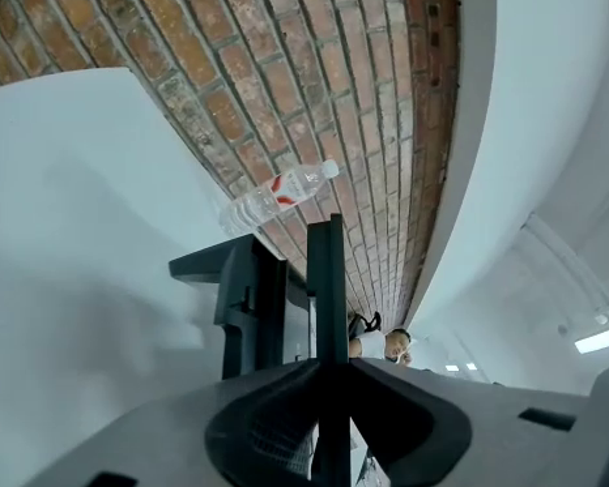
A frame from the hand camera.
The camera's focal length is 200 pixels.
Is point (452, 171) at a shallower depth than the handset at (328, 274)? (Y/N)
N.

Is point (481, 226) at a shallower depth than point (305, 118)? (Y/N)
N.

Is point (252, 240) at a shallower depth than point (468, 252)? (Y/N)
Y.

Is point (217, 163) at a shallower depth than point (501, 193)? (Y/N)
Y.

